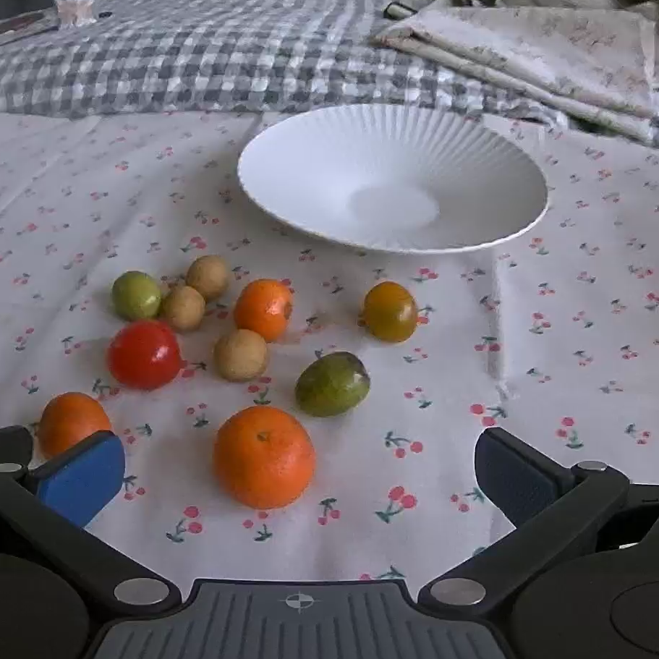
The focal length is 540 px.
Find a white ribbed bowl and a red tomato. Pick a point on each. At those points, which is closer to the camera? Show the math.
White ribbed bowl: pixel (378, 177), depth: about 40.2 cm
Red tomato: pixel (145, 360), depth: about 25.0 cm
Depths: 25.0 < 40.2
Answer: red tomato
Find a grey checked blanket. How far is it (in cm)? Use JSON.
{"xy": [105, 63], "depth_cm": 54.0}
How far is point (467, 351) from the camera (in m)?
0.27
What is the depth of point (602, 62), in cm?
49.8
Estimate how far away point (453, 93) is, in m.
0.48
